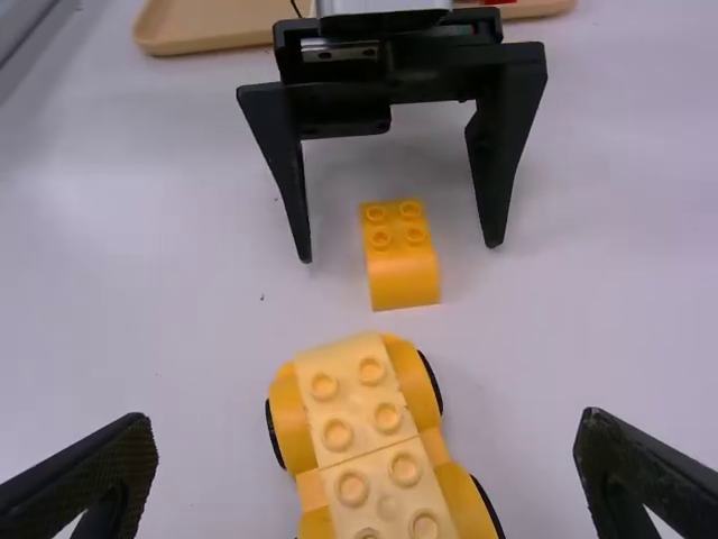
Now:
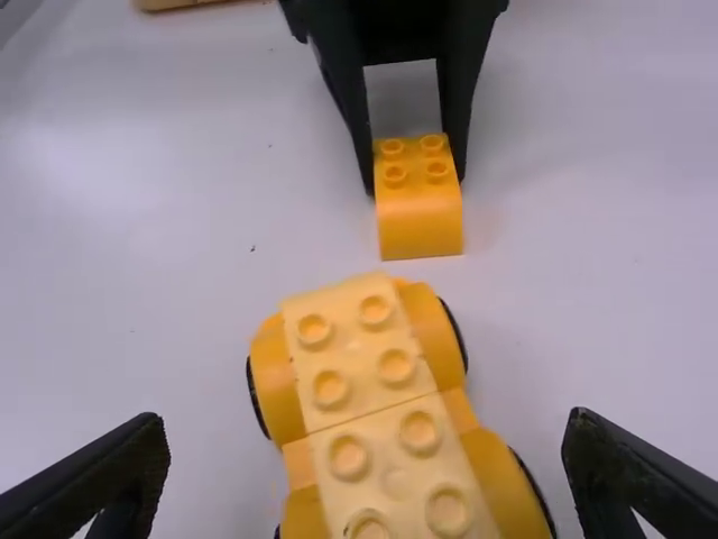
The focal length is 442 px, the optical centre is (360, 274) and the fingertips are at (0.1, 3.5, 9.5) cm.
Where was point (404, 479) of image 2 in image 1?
[393, 505]
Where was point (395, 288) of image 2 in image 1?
[385, 346]
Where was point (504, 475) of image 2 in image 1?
[468, 501]
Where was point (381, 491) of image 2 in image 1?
[377, 514]
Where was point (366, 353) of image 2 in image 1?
[364, 406]
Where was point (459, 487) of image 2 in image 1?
[434, 512]
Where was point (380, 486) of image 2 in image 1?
[376, 511]
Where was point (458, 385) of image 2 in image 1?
[434, 426]
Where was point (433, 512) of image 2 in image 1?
[415, 531]
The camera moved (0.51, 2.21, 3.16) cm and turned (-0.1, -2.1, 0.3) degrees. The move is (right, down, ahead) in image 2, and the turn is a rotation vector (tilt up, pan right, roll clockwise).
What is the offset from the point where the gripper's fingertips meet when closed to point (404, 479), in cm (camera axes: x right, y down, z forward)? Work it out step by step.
Match in image 1: (393, 505)
Lens distortion: small
With the camera's turn undone = (393, 505) rotated by (0.1, 2.1, -0.3) degrees = (411, 505)
Parallax in y = 505 - 479 = 26 px
Pixels from centre = 505 - 274 = 231 px
Depth = (focal length * move down - pixels from centre * move ahead) / parallax = (442 * 2.21 - 231 * 3.16) / 26 = (976.82 - 729.96) / 26 = 246.86 / 26 = 9.5 cm
Right of the camera = (x - centre x) * depth / focal length = (404 - 360) * 9.5 / 442 = 0.9 cm
Down from the camera = (y - centre y) * depth / focal length = (479 - 274) * 9.5 / 442 = 4.4 cm
From the fingertips = (right, down, depth) - fingertips = (0.9, 4.4, 9.5) - (0.1, 3.5, 9.5) = (0.8, 0.9, 0.0) cm
Would the fingertips close on that exact spot? yes
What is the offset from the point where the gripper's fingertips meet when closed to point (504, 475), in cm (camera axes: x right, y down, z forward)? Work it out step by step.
Match in image 1: (468, 501)
Lens distortion: small
With the camera's turn undone = (468, 501) rotated by (0.1, 2.1, -0.3) degrees = (486, 502)
Parallax in y = 502 - 475 = 27 px
Pixels from centre = 502 - 274 = 228 px
Depth = (focal length * move down - pixels from centre * move ahead) / parallax = (442 * 2.21 - 228 * 3.16) / 27 = (976.82 - 720.48) / 27 = 256.34 / 27 = 9.5 cm
Right of the camera = (x - centre x) * depth / focal length = (504 - 360) * 9.5 / 442 = 3.1 cm
Down from the camera = (y - centre y) * depth / focal length = (475 - 274) * 9.5 / 442 = 4.3 cm
From the fingertips = (right, down, depth) - fingertips = (3.1, 4.3, 9.5) - (0.1, 3.5, 9.5) = (3.0, 0.8, 0.0) cm
Would the fingertips close on that exact spot? maybe
